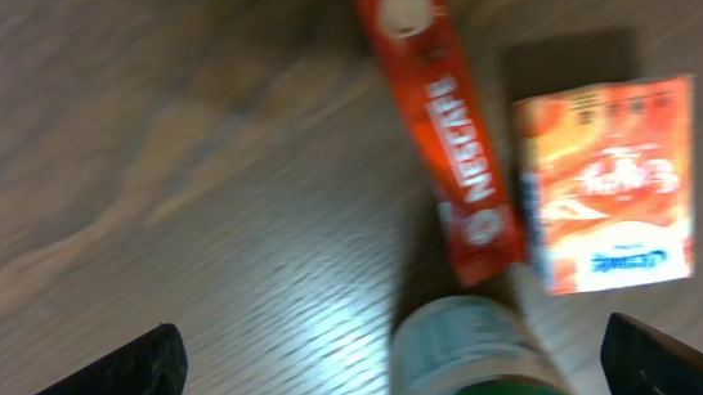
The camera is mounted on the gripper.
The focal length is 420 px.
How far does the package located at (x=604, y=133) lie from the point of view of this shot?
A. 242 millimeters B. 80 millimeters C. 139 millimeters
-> C.
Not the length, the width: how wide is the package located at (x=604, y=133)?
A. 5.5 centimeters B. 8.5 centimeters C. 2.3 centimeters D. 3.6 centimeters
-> A.
